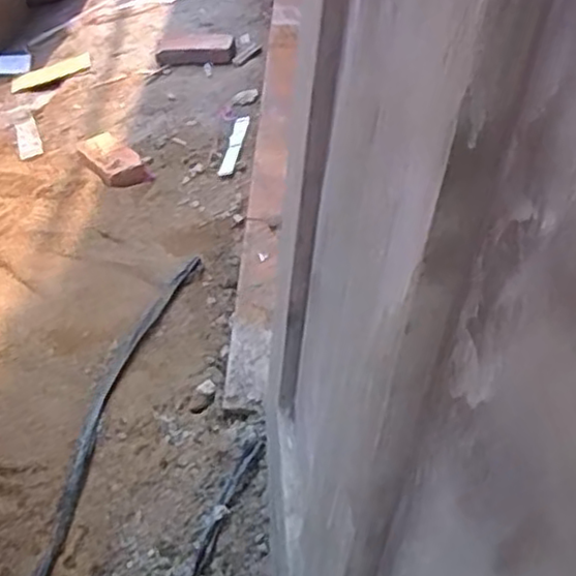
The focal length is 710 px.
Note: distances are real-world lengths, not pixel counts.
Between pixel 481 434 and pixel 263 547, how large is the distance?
1.840 ft

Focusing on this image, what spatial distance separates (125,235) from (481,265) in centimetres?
96.1

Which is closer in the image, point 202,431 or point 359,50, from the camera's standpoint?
point 359,50

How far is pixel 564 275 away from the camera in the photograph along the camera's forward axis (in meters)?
0.188

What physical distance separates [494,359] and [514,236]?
4.5cm

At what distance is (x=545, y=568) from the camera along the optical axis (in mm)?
212

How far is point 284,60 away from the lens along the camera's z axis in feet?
5.065

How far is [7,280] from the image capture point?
3.278ft

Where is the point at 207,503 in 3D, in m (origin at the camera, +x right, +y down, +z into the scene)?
(-0.088, 0.229, 0.810)

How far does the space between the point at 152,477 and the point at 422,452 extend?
0.566 metres

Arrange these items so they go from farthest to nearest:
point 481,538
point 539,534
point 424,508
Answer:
point 424,508 → point 481,538 → point 539,534

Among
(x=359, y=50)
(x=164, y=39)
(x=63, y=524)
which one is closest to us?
(x=359, y=50)

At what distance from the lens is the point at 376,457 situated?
34.1 centimetres

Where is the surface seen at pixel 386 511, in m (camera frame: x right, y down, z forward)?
(0.048, 0.106, 0.361)

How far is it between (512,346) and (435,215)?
1.98 inches

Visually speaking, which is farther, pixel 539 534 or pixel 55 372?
pixel 55 372

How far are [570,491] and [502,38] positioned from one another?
0.412 feet

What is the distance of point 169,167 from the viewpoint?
50.95 inches

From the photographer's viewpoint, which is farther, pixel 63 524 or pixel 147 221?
pixel 147 221

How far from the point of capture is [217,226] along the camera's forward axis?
3.778 ft

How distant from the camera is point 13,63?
5.643ft

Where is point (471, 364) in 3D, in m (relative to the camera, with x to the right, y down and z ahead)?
(0.065, 0.026, 0.259)

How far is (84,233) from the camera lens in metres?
1.124
